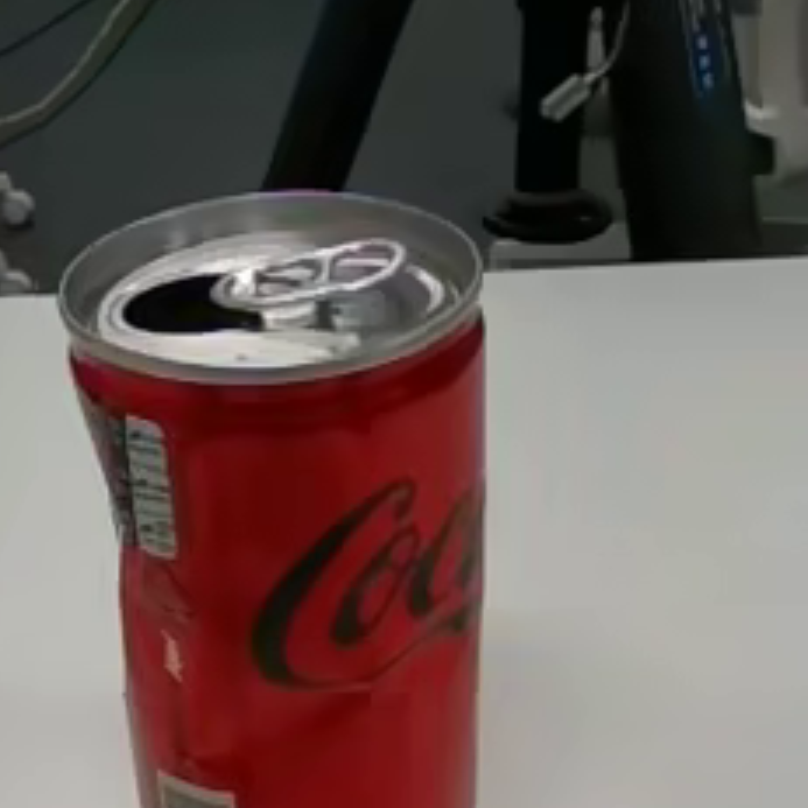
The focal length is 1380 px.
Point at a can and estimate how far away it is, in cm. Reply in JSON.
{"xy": [295, 449], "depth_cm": 15.3}
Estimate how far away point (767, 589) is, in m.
0.277
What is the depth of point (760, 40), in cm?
179.4
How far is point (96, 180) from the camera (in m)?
2.979
